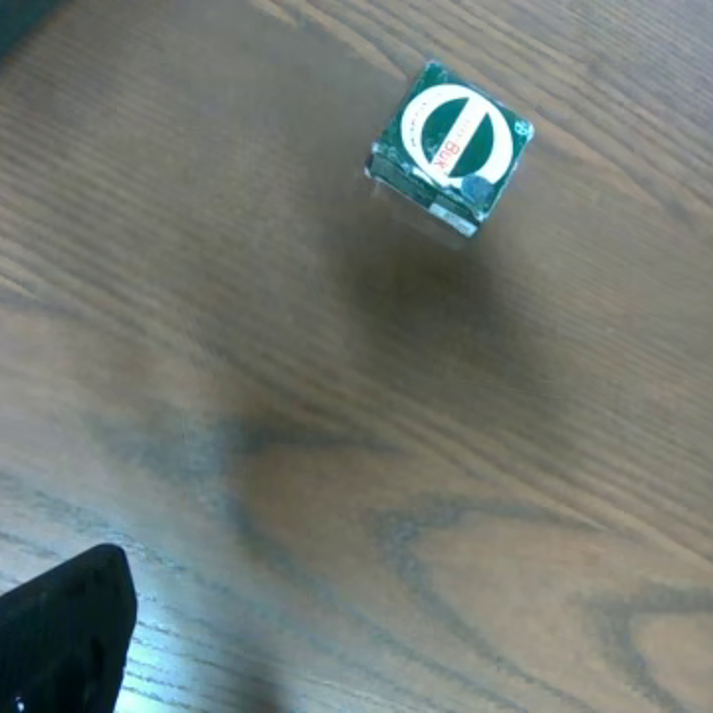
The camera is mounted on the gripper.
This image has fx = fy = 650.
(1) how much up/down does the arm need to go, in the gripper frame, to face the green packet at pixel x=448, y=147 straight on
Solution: 0.028 m up
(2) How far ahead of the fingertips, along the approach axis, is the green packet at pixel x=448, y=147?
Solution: 0.242 m
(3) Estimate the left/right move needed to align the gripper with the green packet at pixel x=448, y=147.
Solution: 0.004 m right
